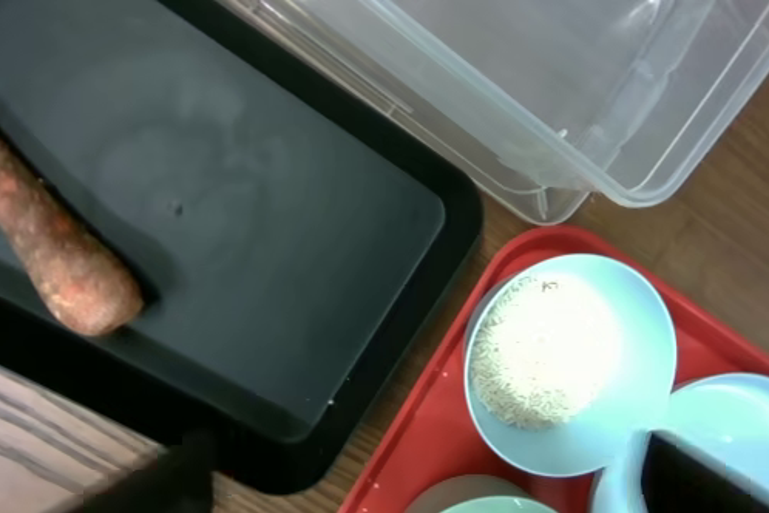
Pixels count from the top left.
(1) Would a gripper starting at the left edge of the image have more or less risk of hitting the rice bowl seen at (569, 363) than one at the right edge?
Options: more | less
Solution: less
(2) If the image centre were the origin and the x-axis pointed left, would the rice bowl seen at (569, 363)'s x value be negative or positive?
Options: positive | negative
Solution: negative
